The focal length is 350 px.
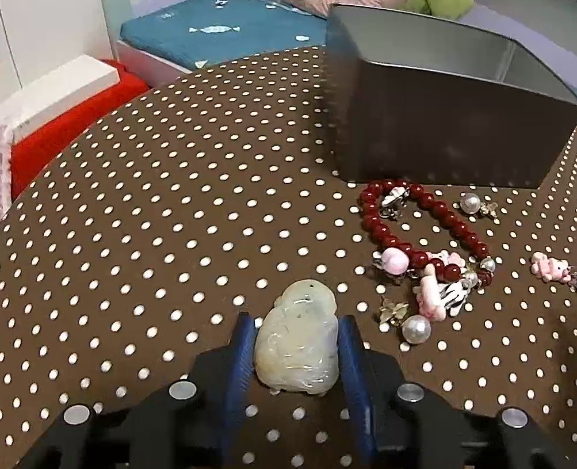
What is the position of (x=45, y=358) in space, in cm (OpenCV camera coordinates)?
(-10.0, 5.1, 11.4)

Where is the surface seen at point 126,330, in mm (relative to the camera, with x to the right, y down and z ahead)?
(-64, 37, 126)

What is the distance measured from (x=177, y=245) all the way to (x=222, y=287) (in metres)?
0.031

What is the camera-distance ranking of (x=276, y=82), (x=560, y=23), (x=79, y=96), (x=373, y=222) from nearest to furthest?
(x=373, y=222)
(x=276, y=82)
(x=79, y=96)
(x=560, y=23)

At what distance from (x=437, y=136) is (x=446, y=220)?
4.1 centimetres

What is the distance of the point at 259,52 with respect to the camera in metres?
0.887

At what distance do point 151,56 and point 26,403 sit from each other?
1105mm

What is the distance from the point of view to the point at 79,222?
157 millimetres

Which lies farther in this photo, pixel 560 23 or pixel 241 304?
pixel 560 23

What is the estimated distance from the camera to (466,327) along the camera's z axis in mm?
132

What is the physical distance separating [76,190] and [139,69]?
110.2 cm

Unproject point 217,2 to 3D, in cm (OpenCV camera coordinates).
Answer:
(-28.9, -92.6, 116.8)

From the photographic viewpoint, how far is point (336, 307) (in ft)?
0.447

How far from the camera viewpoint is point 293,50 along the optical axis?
28.2cm

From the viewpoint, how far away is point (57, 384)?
0.354ft

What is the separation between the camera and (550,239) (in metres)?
0.164

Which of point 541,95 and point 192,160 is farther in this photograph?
point 192,160

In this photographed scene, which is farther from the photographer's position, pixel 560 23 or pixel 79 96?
pixel 560 23

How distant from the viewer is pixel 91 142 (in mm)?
195

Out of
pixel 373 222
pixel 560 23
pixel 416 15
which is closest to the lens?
pixel 373 222

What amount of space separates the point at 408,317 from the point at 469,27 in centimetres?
19.9

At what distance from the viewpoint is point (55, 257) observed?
14.3 centimetres

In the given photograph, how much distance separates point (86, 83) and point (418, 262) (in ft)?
3.506
